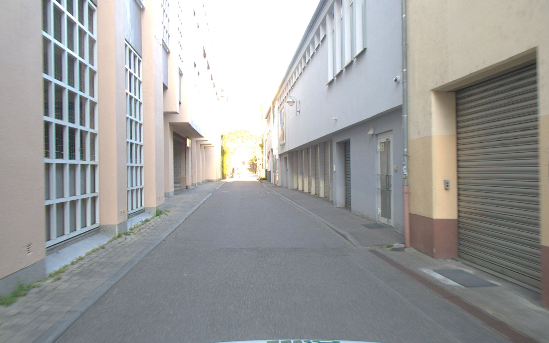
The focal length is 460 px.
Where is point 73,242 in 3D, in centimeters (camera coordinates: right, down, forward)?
(-348, 119, 781)

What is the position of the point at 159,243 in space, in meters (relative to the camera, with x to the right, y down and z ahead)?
(-2.39, 1.44, 9.23)

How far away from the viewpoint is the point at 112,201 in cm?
955

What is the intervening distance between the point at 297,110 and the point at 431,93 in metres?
18.4

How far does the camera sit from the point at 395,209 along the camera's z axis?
1096cm

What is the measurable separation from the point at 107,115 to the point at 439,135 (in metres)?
6.52

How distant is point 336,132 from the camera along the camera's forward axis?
16939 mm

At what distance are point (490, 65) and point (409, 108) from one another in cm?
280

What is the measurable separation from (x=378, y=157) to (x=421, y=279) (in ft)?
19.5

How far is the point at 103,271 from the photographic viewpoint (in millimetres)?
6624

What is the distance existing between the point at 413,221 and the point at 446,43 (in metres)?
3.35

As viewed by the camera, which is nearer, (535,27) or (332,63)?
(535,27)

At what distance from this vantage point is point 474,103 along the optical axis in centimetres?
773

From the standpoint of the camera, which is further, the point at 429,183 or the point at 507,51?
the point at 429,183

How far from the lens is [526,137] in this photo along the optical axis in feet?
20.6

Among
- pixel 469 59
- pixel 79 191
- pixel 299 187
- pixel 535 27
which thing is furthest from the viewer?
pixel 299 187

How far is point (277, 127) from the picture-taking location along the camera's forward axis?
4093cm

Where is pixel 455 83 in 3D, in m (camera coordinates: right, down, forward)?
(2.85, -1.32, 7.49)

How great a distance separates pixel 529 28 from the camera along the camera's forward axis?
552 centimetres

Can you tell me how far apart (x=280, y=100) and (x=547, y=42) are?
33.0 m

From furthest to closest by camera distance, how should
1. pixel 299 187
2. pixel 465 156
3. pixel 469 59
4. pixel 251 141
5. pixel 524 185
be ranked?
pixel 251 141 > pixel 299 187 > pixel 465 156 > pixel 469 59 > pixel 524 185

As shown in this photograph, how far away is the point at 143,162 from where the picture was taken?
13799 mm

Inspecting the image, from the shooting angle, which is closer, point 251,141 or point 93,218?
point 93,218
